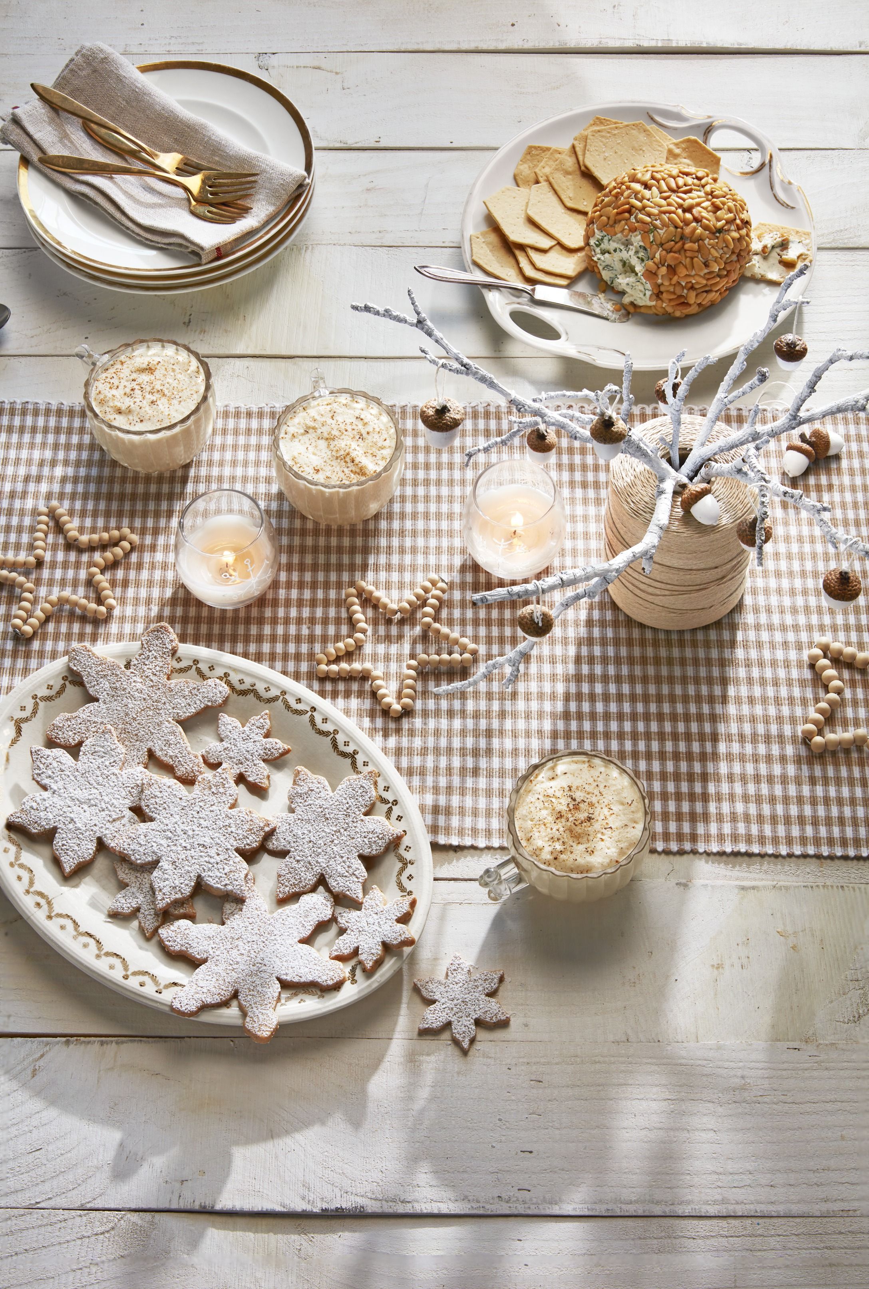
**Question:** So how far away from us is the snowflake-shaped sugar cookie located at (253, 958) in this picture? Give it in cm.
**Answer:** That's 113 cm.

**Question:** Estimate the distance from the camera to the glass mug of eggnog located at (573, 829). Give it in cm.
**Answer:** It's 115 cm away.

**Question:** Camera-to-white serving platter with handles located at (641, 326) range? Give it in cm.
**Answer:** Depth: 135 cm.

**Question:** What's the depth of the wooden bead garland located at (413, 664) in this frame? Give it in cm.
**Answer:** Estimated at 126 cm.

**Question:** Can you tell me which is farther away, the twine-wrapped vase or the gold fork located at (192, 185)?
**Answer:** That would be the gold fork.

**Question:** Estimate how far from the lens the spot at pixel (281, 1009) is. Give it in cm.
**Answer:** Looks like 112 cm.

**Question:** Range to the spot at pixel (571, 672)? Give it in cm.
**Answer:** I'd estimate 126 cm.

